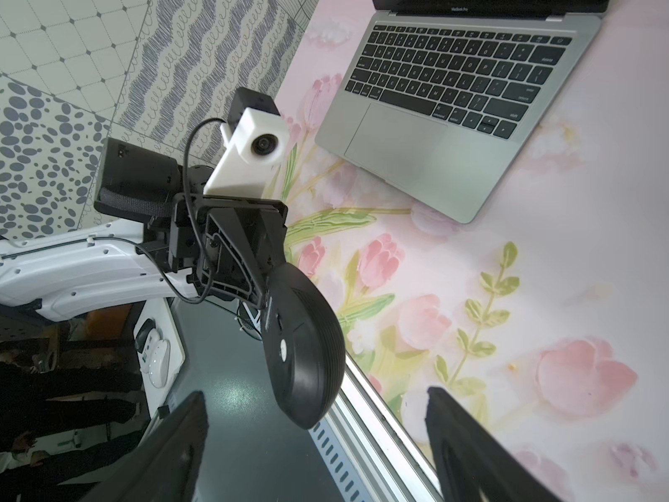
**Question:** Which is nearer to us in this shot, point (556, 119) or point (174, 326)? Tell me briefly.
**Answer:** Point (556, 119) is closer.

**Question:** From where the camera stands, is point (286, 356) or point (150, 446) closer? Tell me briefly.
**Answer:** Closer: point (150, 446)

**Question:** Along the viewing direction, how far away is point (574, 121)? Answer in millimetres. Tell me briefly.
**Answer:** The camera is 288 mm from point (574, 121).

